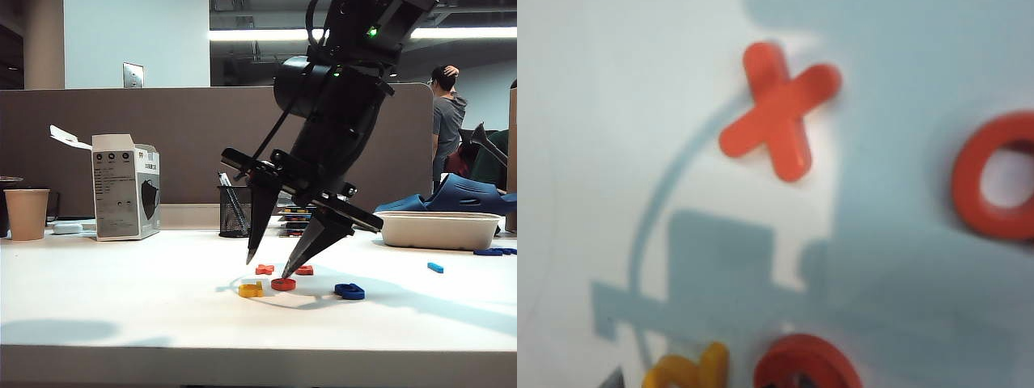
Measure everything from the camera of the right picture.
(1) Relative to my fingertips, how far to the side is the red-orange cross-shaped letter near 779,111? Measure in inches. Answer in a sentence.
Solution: To be in line with the red-orange cross-shaped letter near 779,111, the fingertips should slide 0.5 inches right.
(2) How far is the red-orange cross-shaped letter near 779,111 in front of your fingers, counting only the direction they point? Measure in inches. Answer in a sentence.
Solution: Only counting the approach direction, the red-orange cross-shaped letter near 779,111 is forward of the fingertip plane by 1.0 inches.
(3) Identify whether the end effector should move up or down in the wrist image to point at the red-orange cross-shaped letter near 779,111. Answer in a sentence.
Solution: In image space, the end effector points at the red-orange cross-shaped letter near 779,111 after moving up.
